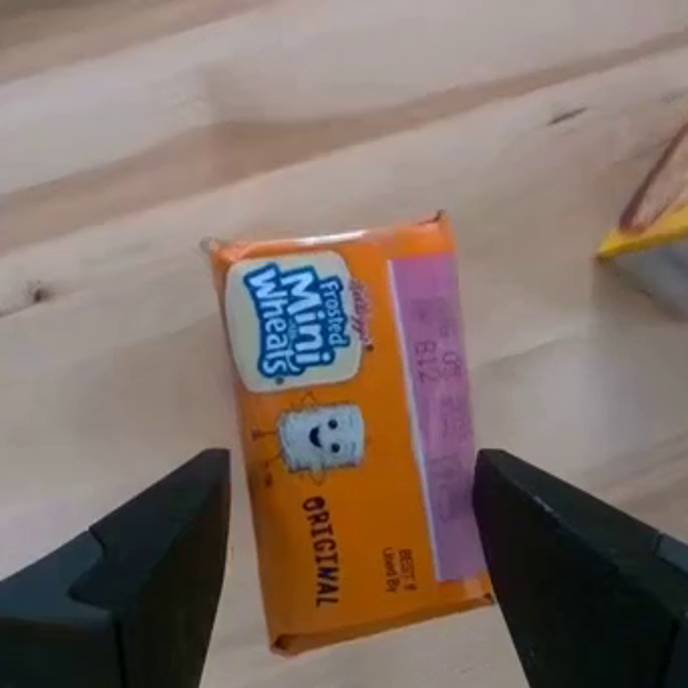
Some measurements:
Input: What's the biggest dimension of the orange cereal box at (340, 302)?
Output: roughly 6.5cm
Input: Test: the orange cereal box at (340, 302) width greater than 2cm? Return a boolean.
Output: true
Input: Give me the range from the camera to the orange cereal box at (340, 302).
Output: roughly 10.7cm
